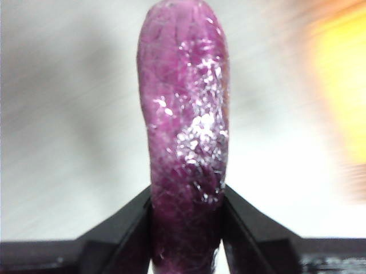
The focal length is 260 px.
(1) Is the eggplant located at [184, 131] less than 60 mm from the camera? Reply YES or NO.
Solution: NO
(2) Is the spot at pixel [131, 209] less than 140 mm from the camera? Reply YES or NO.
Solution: YES
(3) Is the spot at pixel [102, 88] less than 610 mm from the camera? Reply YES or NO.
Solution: YES
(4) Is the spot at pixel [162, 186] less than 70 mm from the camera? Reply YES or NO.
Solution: NO
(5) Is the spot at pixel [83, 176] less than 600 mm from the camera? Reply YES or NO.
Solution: YES
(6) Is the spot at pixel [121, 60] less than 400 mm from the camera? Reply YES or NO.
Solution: YES
